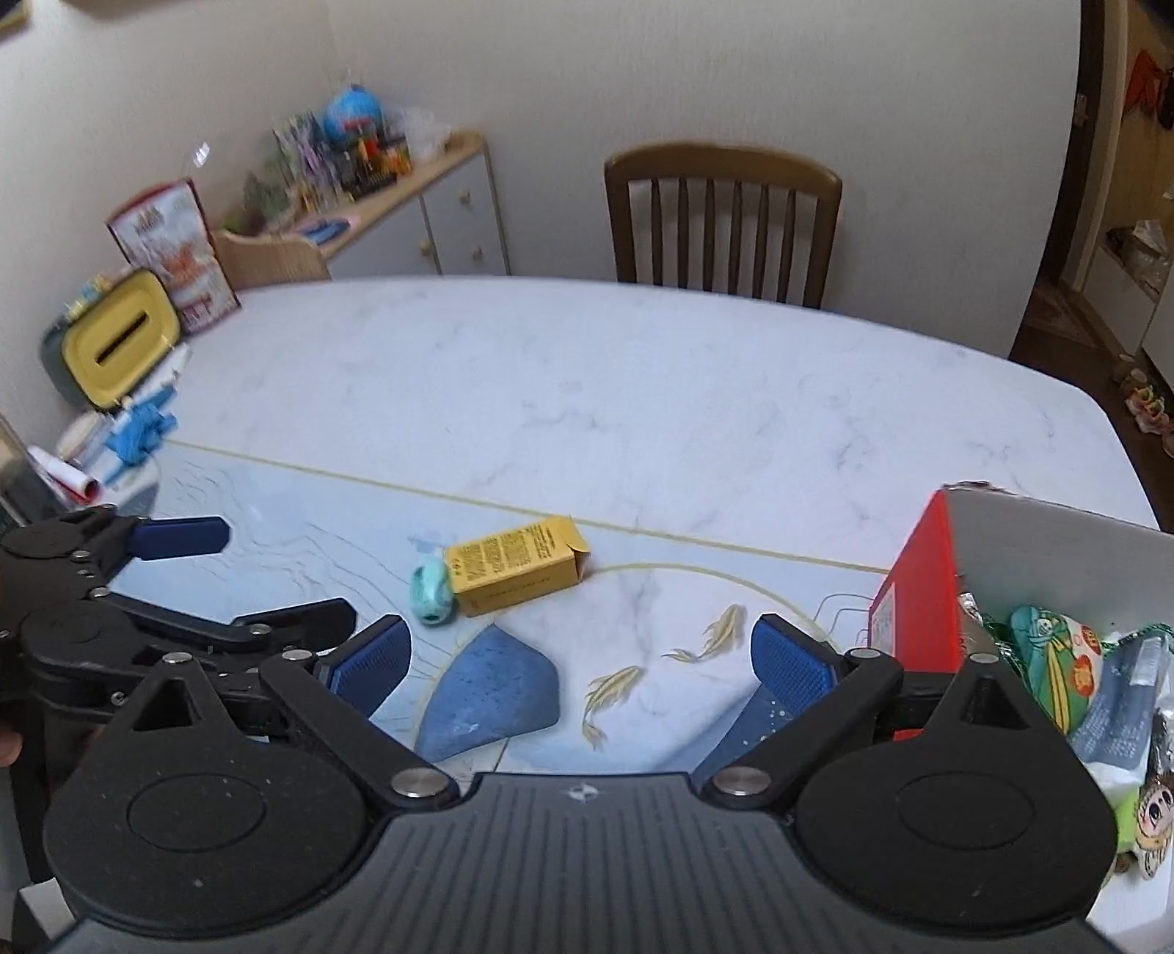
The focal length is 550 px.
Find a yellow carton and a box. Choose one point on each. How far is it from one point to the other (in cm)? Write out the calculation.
Yellow carton: pixel (499, 571), depth ≈ 29.9 cm
Box: pixel (1004, 548), depth ≈ 21.8 cm
Offset in the image plane ≈ 26.1 cm
Depth offset = 29.9 - 21.8 = 8.1 cm
Total distance = √(offset in the image plane² + depth offset²) = √(26.1² + 8.1²) = 27.3 cm
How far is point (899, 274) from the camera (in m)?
1.016
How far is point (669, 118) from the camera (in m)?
0.921
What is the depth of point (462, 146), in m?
1.023
